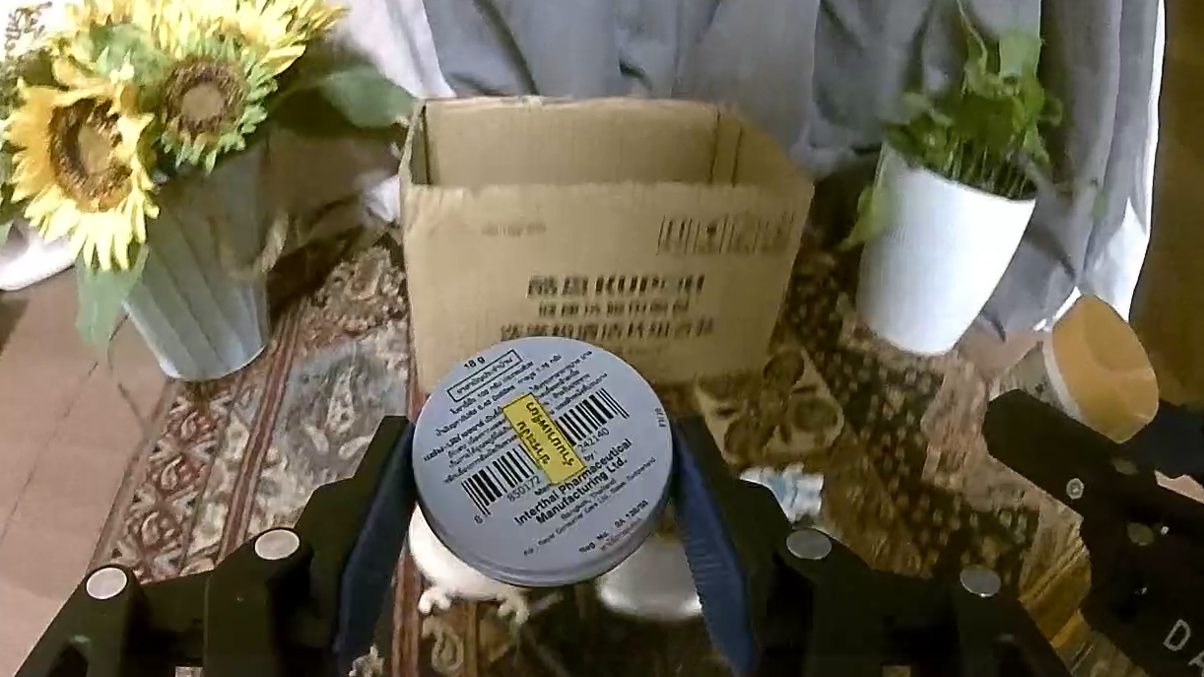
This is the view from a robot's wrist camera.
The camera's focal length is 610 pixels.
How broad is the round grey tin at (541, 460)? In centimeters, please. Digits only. 4.5
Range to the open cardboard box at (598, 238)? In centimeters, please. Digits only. 31.7
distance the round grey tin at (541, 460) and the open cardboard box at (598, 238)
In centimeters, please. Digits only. 22.5
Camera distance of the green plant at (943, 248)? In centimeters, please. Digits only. 36.7
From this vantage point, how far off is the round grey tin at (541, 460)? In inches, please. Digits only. 3.9
